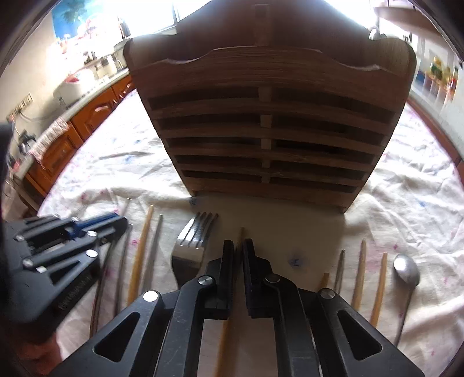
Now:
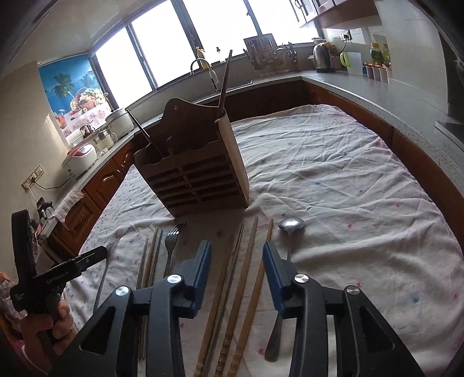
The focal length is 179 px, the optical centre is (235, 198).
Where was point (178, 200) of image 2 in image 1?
[219, 167]
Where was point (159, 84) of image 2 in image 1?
[183, 18]
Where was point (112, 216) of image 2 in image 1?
[85, 162]
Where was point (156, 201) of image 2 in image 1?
[154, 150]
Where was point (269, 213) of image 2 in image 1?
[380, 240]
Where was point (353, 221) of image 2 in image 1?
[447, 276]
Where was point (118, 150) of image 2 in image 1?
[120, 79]
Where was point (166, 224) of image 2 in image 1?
[172, 204]
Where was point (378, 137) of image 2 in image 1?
[451, 164]
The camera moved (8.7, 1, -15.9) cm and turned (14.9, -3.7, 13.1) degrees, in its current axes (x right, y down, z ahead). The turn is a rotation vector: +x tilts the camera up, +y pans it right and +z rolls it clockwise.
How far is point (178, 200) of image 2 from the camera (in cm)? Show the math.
In image 1: (219, 167)
Lens distortion: small
With the camera's turn undone = (219, 167) rotated by (-14.9, 3.7, -13.1) degrees = (229, 217)
Parallax in x = 229 - 178 = 51 px
Pixels from centre = 229 - 235 = -6 px
Depth = (focal length * move right - pixels from centre * move ahead) / parallax = (179 * 8.7 - (-6) * (-15.9)) / 51 = (1557.3 - 95.4) / 51 = 1461.9 / 51 = 28.7 cm
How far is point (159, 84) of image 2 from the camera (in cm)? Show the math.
In image 1: (183, 18)
Lens distortion: too large to triangulate
Depth by eye ~ 165.8 cm
